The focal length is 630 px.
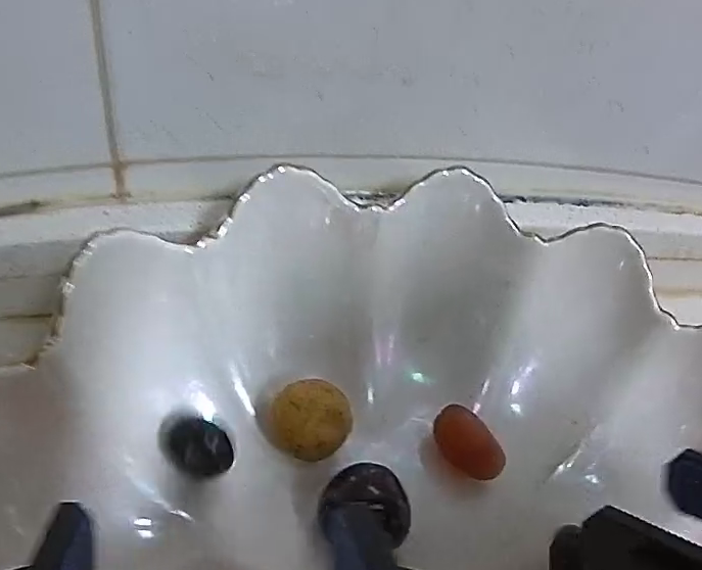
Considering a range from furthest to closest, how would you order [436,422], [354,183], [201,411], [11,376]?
[354,183] > [436,422] > [201,411] > [11,376]

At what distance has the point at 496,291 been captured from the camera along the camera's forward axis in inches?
8.80

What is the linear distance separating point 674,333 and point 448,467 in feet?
0.321

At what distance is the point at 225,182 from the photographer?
222 mm

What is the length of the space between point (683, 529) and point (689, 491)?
2.39 inches

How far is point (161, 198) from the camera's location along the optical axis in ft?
0.727

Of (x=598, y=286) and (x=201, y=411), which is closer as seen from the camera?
(x=201, y=411)

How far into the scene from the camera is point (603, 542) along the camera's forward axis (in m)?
0.141

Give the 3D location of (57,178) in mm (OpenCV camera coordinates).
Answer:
(-102, -40, 203)

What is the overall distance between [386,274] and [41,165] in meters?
0.126

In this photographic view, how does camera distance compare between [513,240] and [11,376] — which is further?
[513,240]

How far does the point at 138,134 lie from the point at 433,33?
103mm

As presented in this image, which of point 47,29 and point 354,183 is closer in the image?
point 47,29

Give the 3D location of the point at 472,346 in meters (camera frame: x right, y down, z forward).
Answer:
(0.045, 0.022, 0.226)

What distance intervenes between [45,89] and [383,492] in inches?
6.44

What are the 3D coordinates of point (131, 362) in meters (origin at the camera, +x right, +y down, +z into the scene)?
(-0.062, 0.022, 0.169)

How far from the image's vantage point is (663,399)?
212 millimetres

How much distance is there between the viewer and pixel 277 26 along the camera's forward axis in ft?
0.589

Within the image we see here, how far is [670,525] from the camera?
0.650ft

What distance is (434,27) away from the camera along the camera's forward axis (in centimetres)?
19.0

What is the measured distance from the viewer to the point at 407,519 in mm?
183

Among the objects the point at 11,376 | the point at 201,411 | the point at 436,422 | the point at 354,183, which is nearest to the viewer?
the point at 11,376

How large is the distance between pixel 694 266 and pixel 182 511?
276mm
